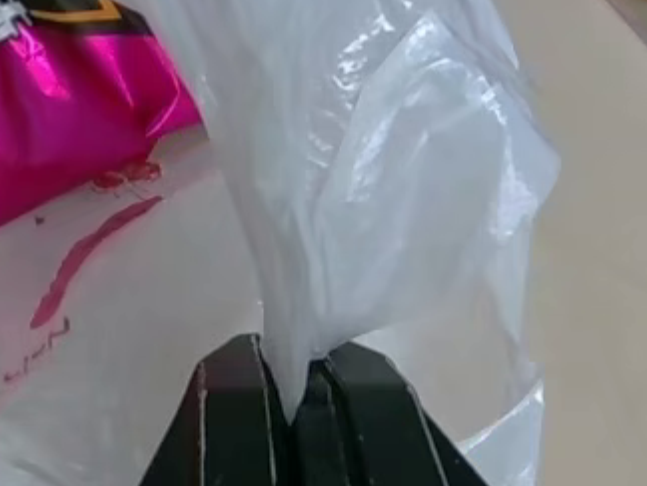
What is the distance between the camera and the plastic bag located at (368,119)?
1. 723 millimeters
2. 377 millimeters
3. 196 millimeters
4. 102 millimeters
4
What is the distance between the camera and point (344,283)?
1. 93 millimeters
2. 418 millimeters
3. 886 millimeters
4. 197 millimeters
1
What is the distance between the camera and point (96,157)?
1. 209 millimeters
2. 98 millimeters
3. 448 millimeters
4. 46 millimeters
1
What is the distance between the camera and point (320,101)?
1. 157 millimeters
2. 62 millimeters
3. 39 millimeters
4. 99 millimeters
4
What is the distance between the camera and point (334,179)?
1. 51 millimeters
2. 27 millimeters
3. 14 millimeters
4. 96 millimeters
4
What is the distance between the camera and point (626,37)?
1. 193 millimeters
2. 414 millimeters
2
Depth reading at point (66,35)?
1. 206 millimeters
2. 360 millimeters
1
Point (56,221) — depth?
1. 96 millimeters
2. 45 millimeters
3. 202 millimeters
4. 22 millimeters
3
